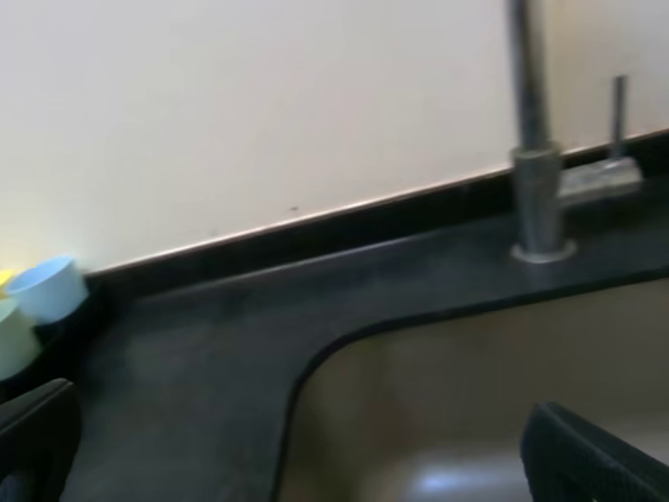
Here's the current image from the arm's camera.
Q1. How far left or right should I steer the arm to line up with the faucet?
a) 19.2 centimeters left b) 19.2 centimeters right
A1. b

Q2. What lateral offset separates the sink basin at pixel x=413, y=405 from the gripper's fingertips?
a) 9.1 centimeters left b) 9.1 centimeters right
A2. b

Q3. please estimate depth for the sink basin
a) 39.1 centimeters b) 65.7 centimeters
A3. a

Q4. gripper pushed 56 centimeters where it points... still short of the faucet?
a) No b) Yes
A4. a

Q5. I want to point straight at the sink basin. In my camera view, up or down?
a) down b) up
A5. a

